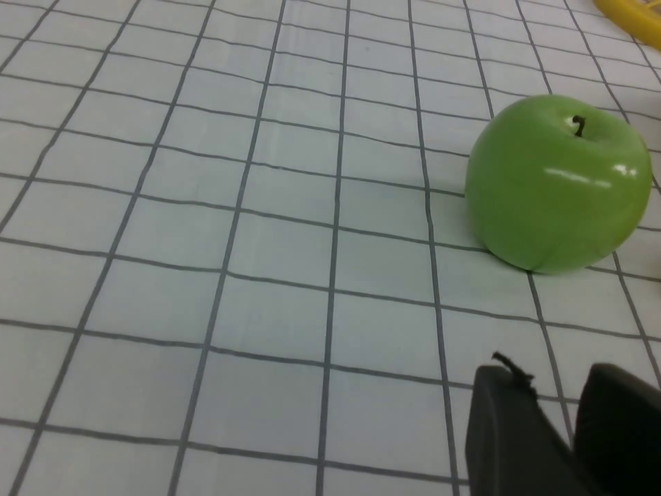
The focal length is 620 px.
**Please report the distance between the lens and point (305,62).**
Somewhere near 412 millimetres.

**Which one is less deep in the scene, point (91,246) or point (301,122)?**
Point (91,246), I think.

**Report the depth value at point (0,107).**
I'd say 324 millimetres.

